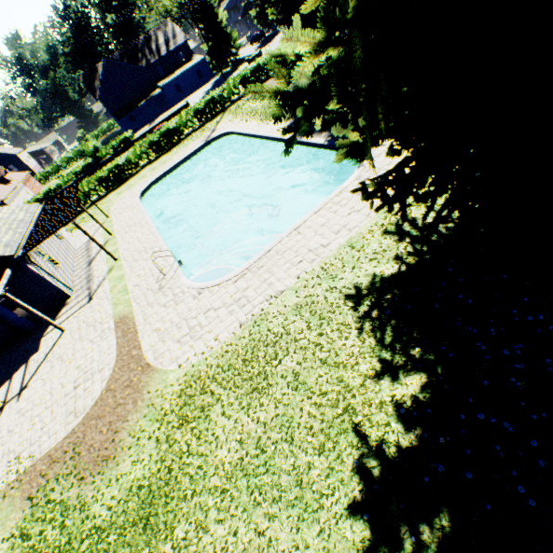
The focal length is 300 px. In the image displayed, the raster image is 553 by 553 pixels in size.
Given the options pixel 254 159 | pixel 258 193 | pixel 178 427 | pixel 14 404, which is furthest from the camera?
pixel 254 159

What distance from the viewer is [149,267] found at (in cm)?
1534

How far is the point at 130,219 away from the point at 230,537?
70.1 ft

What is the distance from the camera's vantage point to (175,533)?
6172 mm

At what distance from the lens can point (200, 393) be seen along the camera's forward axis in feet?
27.4

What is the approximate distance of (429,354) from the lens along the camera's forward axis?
20.5ft

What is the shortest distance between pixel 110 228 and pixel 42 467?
1748cm

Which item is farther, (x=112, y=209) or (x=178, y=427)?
(x=112, y=209)

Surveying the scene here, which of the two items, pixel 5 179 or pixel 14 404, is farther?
pixel 5 179

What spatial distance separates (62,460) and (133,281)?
318 inches

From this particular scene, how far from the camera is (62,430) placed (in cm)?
997

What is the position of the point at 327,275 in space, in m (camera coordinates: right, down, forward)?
(1.60, -0.03, 9.23)

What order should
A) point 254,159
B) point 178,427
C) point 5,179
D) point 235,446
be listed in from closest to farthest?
point 235,446
point 178,427
point 254,159
point 5,179

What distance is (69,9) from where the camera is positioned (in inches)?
2799

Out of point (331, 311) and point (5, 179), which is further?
point (5, 179)

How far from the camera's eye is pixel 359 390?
6434 millimetres

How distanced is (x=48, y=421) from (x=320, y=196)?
15511mm

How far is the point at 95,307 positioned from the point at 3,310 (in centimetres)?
507

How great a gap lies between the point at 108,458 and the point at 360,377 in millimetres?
7296

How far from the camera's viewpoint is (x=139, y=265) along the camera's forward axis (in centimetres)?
1606

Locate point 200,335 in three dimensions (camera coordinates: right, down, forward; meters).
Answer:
(-2.56, 1.98, 10.05)

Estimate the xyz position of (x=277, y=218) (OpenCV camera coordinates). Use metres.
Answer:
(0.07, -3.33, 17.29)

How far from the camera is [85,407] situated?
33.6 ft
